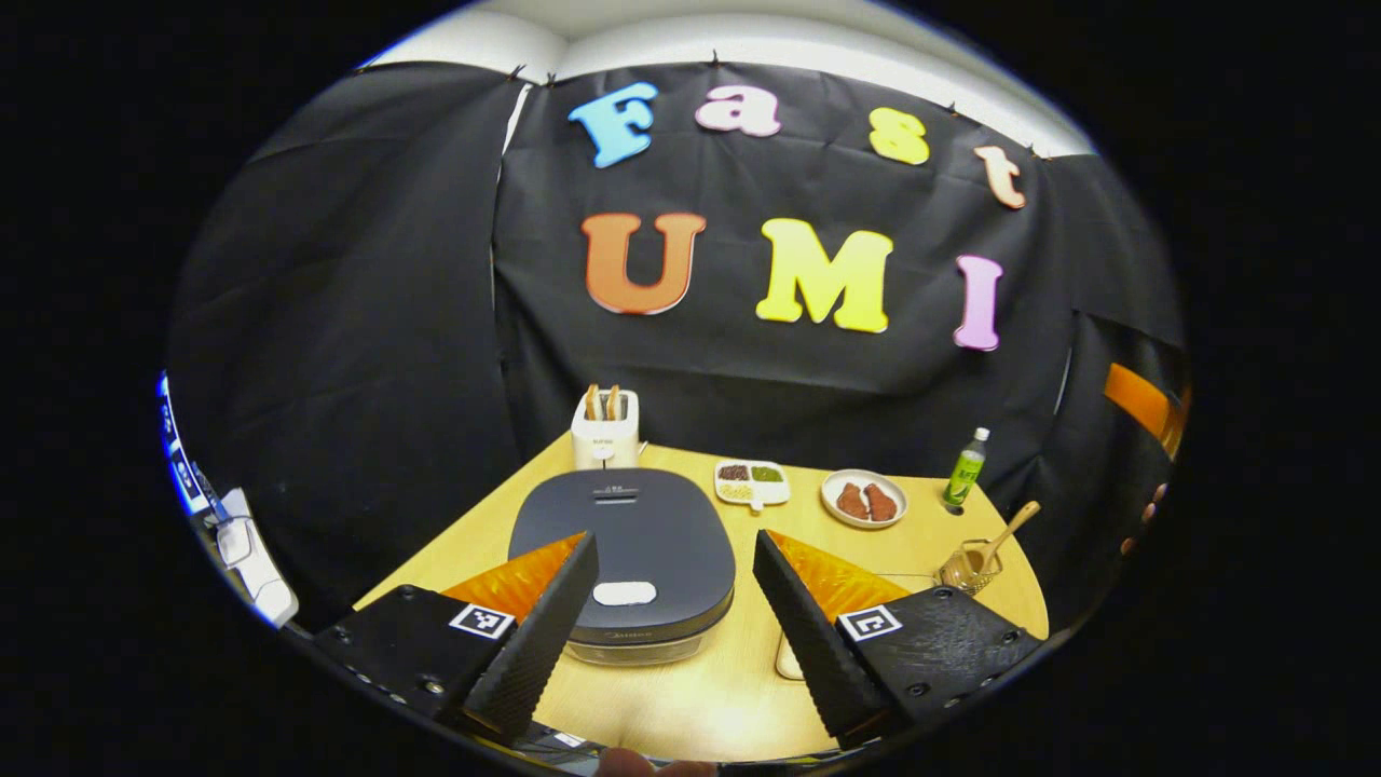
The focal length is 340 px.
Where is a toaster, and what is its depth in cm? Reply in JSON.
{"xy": [606, 435], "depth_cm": 57.7}
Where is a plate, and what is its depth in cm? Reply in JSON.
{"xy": [850, 476], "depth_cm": 71.6}
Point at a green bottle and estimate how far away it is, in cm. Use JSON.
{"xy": [971, 457], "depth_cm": 52.9}
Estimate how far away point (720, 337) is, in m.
0.869
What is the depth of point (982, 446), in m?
0.521
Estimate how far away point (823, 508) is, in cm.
62.5
